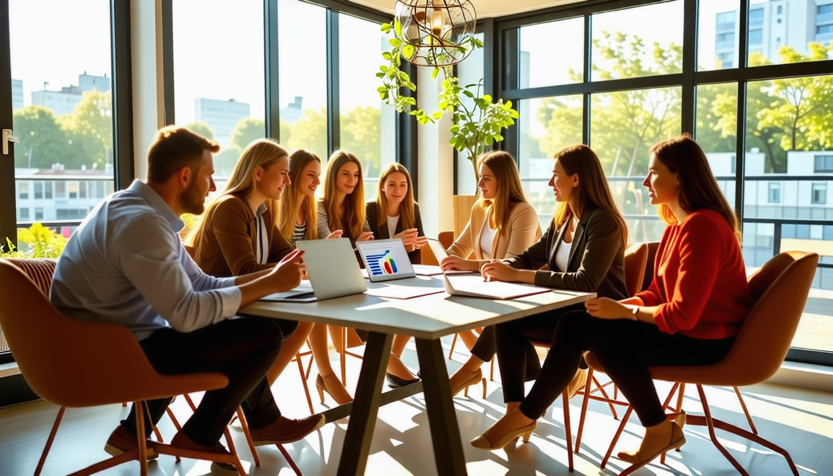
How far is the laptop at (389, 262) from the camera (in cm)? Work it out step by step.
Edges: (356, 242), (415, 276)
Real span ≈ 28.2 cm
Span in the image = √((415 − 356)² + (276 − 242)²) = 68 px
Focal length ≈ 700 px
Depth = focal length × real span ÷ span in the image = 700 × 28.2 ÷ 68 = 290.3 cm
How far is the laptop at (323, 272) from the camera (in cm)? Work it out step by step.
Edges: (262, 298), (365, 291)
Real span ≈ 35.8 cm
Span in the image = √((365 − 262)² + (298 − 291)²) = 103 px
Depth = focal length × real span ÷ span in the image = 700 × 35.8 ÷ 103 = 243.3 cm
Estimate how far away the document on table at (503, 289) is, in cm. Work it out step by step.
Edges: (443, 280), (549, 291)
Real span ≈ 38.9 cm
Span in the image = √((549 − 443)² + (291 − 280)²) = 107 px
Depth = focal length × real span ÷ span in the image = 700 × 38.9 ÷ 107 = 254.5 cm
